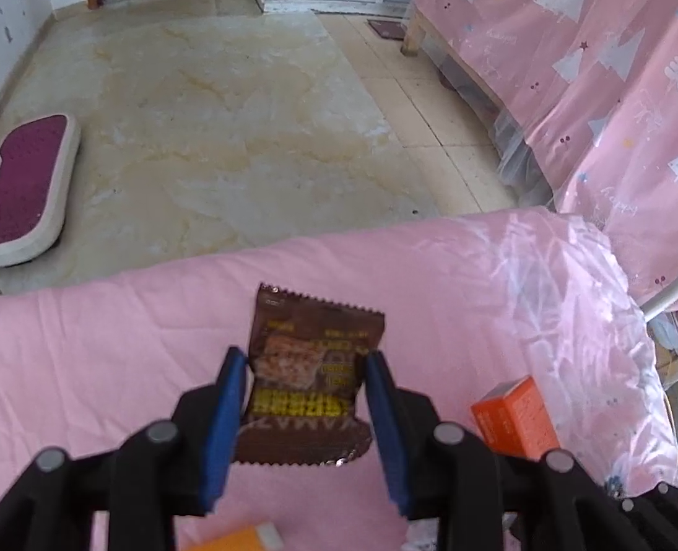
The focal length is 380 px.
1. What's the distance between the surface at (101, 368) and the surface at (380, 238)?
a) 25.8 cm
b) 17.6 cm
b)
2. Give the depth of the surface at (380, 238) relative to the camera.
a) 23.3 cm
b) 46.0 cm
a)
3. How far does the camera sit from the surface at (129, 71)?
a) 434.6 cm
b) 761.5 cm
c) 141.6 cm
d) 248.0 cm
c)
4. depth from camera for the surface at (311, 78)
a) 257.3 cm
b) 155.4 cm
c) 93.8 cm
b)
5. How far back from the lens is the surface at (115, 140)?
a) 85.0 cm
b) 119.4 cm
b)
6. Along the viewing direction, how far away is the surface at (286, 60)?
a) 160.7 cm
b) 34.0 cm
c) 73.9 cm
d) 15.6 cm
a)
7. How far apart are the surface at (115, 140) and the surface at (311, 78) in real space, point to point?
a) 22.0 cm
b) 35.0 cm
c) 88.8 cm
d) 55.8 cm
c)
